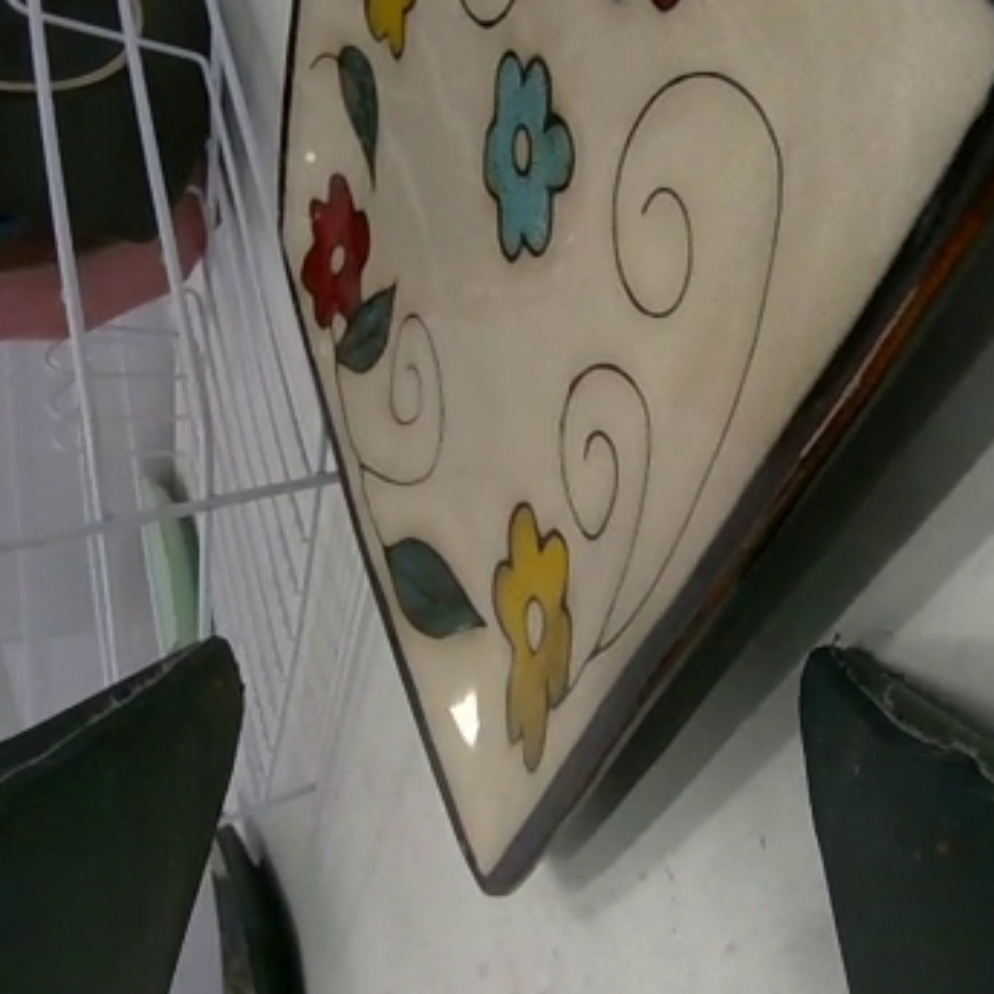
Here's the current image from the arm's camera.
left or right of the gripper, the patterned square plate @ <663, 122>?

Right

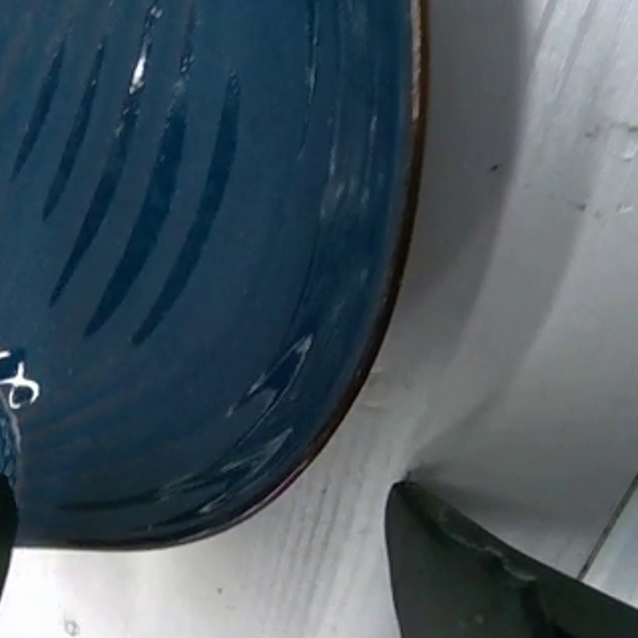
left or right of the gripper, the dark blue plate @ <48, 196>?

Left

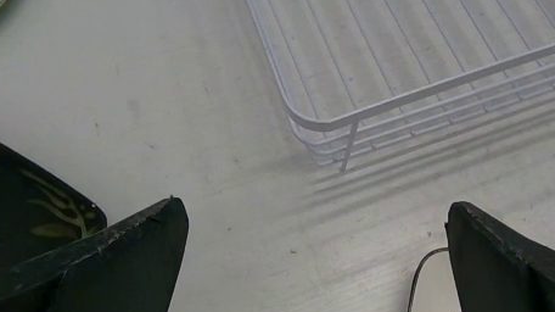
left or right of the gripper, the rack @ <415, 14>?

Right

